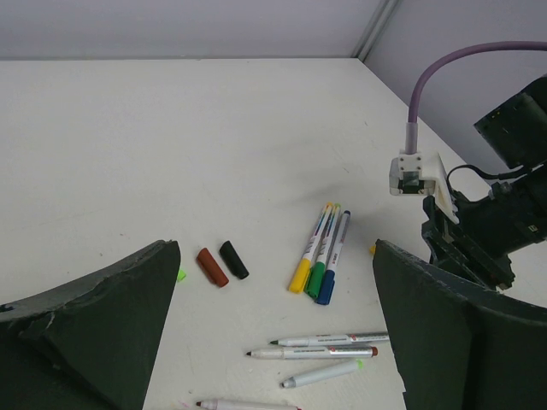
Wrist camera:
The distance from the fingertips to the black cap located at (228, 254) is 19.7 centimeters.
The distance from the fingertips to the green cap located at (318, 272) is 22.1 centimeters.
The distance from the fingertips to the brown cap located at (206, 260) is 19.2 centimeters.
